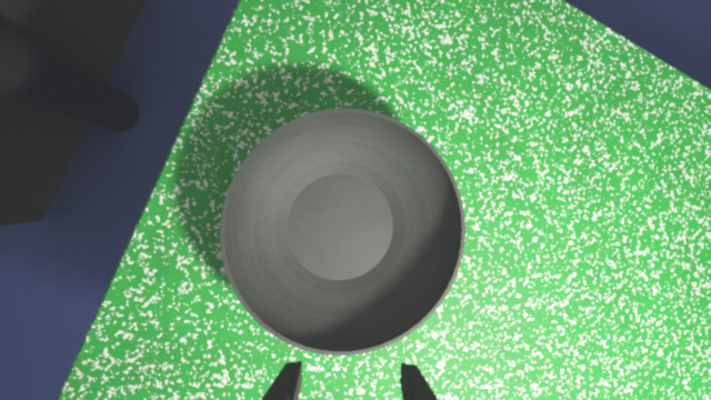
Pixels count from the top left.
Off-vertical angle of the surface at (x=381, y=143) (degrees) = 48
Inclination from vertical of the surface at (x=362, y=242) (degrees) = 90
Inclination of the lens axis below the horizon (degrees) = 80
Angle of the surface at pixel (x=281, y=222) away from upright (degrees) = 64
